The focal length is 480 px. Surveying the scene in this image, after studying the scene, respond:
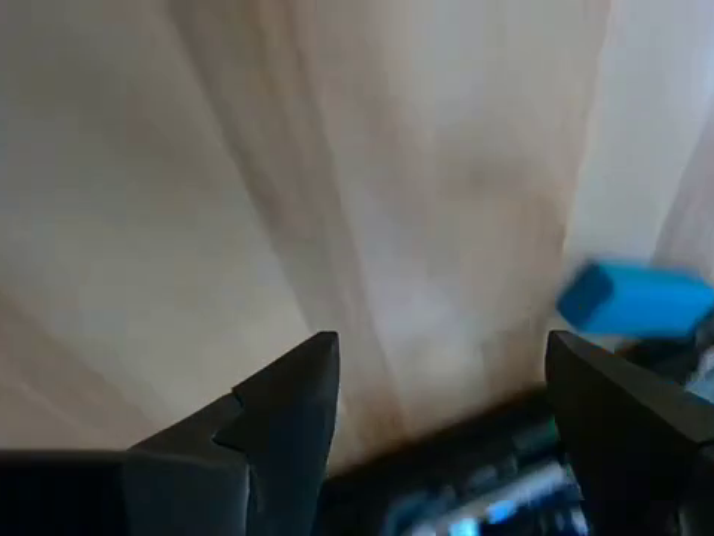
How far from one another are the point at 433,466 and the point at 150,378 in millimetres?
132

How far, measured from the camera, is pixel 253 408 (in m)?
0.07

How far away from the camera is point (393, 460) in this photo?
215 millimetres

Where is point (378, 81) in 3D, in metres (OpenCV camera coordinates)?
(0.004, -0.037, 0.096)

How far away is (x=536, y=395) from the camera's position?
0.733 feet

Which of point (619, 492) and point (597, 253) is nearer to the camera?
point (619, 492)

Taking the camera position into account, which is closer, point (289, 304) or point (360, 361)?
point (289, 304)

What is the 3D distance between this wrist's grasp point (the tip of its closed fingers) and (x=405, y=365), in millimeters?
64

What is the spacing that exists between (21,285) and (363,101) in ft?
0.26

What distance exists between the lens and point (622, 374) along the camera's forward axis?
0.255 feet

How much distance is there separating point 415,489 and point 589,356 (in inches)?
5.77

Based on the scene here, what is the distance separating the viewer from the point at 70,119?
0.279ft

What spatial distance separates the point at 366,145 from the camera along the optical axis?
10.5cm

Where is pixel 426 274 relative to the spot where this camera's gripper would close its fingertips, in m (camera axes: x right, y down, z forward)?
(0.001, -0.017, 0.033)

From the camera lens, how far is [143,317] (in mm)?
120

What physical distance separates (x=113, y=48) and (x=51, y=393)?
9.1 cm

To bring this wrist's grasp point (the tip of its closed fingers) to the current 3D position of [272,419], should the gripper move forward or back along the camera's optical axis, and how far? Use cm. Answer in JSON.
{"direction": "back", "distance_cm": 4.0}

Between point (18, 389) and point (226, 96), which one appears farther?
point (18, 389)

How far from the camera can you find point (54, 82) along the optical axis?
81 millimetres

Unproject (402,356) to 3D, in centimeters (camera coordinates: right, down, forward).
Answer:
(1.6, 3.1, 16.6)

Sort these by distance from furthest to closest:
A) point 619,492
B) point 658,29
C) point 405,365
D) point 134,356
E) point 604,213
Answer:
point 405,365 > point 604,213 > point 134,356 > point 658,29 > point 619,492

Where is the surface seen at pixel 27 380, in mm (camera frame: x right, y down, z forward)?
(-79, 27, 122)

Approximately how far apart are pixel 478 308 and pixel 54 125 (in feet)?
0.41

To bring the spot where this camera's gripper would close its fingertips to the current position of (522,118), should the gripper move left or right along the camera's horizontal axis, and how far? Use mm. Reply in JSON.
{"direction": "right", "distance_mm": 21}

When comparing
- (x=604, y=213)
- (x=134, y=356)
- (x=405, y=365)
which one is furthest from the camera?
(x=405, y=365)

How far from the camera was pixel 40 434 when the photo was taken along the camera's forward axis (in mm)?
136

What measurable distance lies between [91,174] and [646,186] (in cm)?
15.0
